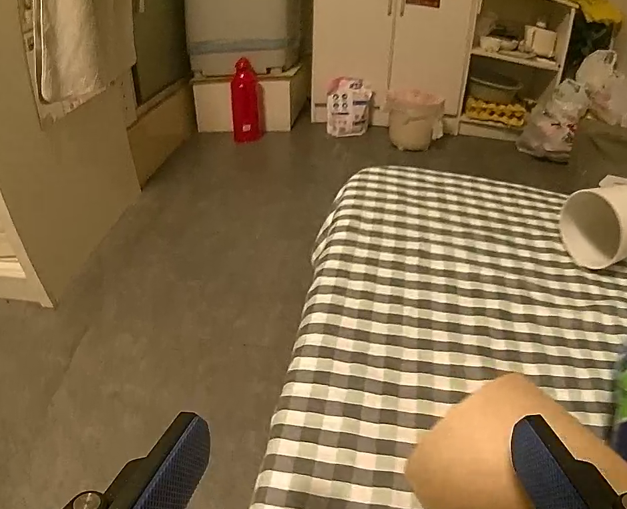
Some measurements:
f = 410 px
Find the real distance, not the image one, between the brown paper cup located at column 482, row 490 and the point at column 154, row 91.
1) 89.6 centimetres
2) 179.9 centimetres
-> 2
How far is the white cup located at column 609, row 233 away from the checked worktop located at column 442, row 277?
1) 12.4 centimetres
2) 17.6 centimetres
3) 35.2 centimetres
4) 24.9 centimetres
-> 2
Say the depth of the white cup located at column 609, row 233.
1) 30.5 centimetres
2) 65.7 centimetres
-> 1
